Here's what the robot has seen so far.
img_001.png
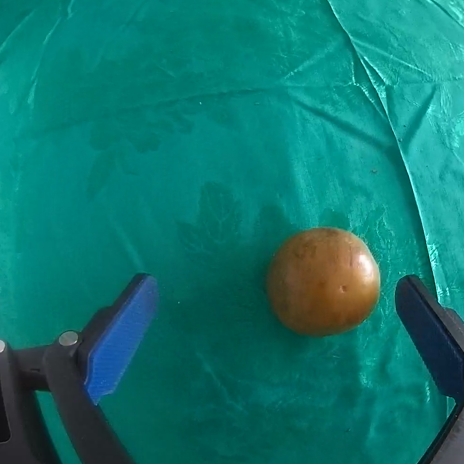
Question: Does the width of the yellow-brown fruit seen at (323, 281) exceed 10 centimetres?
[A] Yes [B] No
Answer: B

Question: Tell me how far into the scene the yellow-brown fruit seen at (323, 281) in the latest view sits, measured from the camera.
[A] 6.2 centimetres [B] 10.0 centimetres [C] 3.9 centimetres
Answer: B

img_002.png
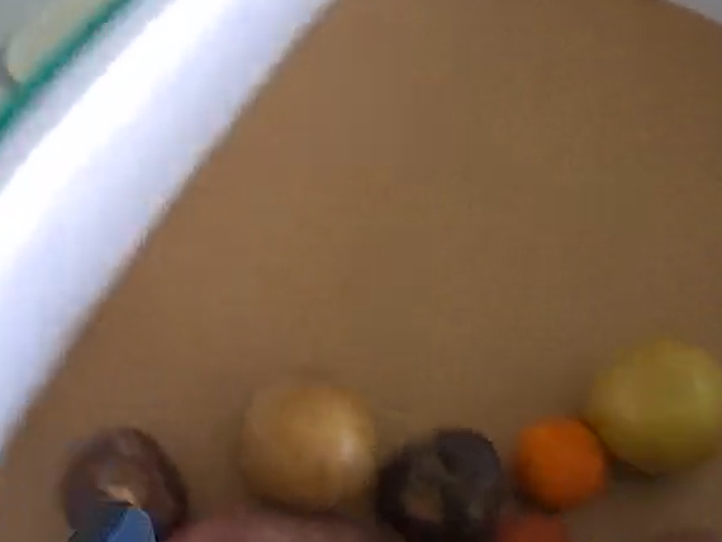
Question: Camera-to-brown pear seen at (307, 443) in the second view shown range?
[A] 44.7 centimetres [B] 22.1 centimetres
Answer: B

